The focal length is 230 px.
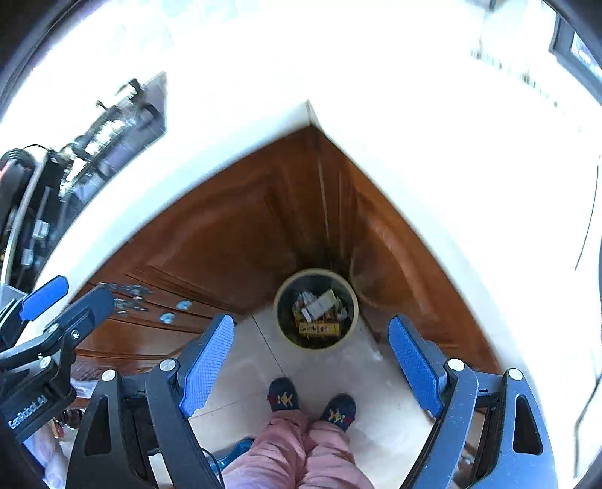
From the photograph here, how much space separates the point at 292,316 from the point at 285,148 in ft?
1.970

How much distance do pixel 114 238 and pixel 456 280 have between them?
353 millimetres

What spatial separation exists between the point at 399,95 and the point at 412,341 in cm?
22.6

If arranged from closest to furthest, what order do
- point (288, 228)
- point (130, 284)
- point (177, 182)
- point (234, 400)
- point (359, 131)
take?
1. point (359, 131)
2. point (177, 182)
3. point (130, 284)
4. point (288, 228)
5. point (234, 400)

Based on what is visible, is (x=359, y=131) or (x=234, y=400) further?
(x=234, y=400)

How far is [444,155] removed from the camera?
0.150m

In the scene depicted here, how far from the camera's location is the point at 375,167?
18.0 centimetres

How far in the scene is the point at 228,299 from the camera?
63.7 centimetres

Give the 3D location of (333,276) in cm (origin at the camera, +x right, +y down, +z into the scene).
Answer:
(6.8, 4.9, 65.6)

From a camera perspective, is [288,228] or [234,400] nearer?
[288,228]

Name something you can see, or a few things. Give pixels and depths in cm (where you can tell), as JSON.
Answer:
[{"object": "round cream-rimmed trash bin", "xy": [315, 309], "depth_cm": 77.0}, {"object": "white L-shaped countertop", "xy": [414, 132], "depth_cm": 16.0}, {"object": "yellow box", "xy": [319, 329], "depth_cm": 75.6}, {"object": "brown cabinet doors", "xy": [241, 233], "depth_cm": 39.5}, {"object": "black glass cooktop", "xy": [113, 128]}]

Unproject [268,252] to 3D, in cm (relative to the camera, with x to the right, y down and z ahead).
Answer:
(-9.3, -1.5, 52.2)

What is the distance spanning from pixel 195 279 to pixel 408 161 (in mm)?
433

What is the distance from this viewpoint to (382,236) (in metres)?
0.275

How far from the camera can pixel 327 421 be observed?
638 mm

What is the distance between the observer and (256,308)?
2.837ft

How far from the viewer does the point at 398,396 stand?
699mm

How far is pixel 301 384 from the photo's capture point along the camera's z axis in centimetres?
76.7
